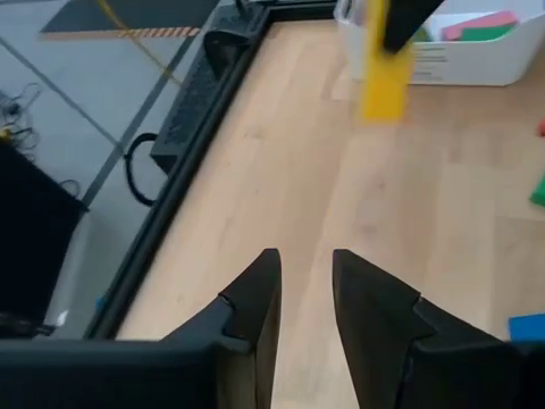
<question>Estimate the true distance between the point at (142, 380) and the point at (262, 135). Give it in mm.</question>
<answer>~407mm</answer>
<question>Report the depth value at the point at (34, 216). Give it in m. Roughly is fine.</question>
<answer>~1.38m</answer>
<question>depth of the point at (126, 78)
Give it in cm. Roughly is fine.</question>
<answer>~215cm</answer>
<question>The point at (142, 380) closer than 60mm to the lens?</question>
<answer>yes</answer>
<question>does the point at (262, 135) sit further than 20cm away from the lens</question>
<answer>yes</answer>
